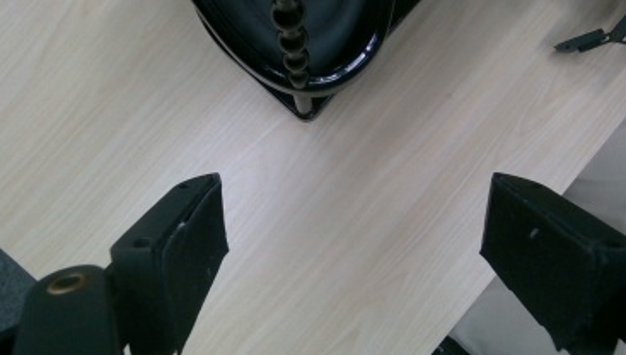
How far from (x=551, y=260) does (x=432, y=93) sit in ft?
1.058

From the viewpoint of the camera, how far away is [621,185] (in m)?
0.472

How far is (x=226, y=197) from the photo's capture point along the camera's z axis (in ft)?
1.214

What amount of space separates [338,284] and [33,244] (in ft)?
1.003

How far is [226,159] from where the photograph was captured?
370 millimetres

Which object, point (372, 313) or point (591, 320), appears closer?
point (591, 320)

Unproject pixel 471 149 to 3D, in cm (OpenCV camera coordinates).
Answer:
(16.0, -2.8, 37.0)

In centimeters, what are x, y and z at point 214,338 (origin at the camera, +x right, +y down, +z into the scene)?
(-9.8, 15.9, 36.8)

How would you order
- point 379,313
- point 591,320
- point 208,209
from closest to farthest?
point 591,320
point 208,209
point 379,313

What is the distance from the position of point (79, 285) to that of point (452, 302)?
1.210 feet

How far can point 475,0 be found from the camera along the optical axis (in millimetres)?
372

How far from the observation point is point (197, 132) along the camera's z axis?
1.216 feet

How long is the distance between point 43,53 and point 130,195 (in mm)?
168

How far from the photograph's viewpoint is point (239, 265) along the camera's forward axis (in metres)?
0.369

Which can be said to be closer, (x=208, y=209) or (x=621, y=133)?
(x=208, y=209)

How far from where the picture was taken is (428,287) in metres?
0.367

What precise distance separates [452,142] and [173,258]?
1.139 ft

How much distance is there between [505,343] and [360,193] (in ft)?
0.953

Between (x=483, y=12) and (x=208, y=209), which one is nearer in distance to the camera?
(x=208, y=209)

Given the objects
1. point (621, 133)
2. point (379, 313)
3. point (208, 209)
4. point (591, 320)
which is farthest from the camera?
point (621, 133)

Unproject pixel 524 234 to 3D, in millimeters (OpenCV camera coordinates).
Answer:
(47, 13, 81)

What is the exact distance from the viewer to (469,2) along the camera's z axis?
0.372 metres

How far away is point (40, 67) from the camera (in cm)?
37.1
